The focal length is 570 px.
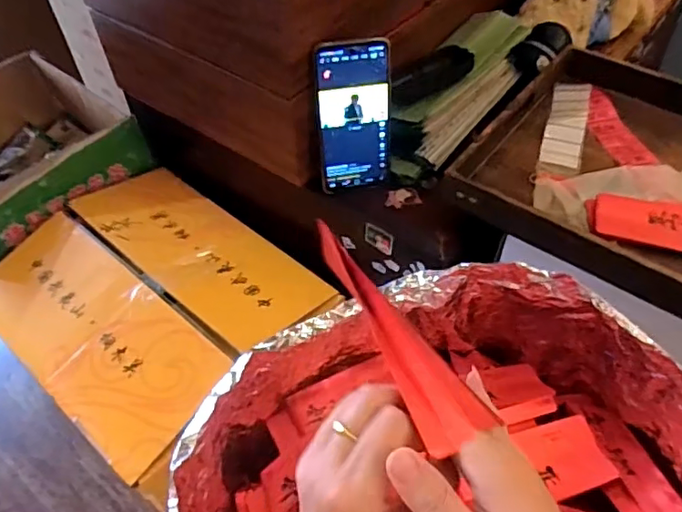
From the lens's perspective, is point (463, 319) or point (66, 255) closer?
point (463, 319)

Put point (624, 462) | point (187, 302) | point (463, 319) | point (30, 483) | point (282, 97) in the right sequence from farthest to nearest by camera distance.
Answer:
point (30, 483)
point (187, 302)
point (282, 97)
point (463, 319)
point (624, 462)

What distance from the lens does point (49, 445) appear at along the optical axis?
2.969 feet

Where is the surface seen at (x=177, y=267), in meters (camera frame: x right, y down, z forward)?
(-0.198, 0.014, 0.702)

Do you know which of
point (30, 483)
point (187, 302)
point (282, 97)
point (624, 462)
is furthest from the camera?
point (30, 483)

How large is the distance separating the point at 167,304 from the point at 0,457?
1.619ft

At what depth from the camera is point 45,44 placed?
4.662 feet

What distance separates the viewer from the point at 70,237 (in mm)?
738

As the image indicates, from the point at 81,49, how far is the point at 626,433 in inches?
45.90

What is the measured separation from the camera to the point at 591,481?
0.420 metres

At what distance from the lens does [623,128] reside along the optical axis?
649 mm

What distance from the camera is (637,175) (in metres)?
0.597

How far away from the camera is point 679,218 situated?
53.9 centimetres

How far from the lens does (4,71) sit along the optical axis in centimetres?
99.7

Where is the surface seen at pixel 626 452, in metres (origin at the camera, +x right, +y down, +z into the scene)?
(0.231, 0.159, 0.457)

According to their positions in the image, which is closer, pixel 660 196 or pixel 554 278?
pixel 554 278

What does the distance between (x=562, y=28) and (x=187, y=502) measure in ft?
2.387

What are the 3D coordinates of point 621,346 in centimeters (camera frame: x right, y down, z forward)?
(22.5, 7.3, 45.3)

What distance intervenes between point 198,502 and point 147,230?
0.431m

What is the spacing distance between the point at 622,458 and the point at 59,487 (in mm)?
785

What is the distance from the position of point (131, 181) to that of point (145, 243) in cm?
15.1

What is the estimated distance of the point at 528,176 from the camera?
0.602 metres

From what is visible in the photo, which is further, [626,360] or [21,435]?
[21,435]
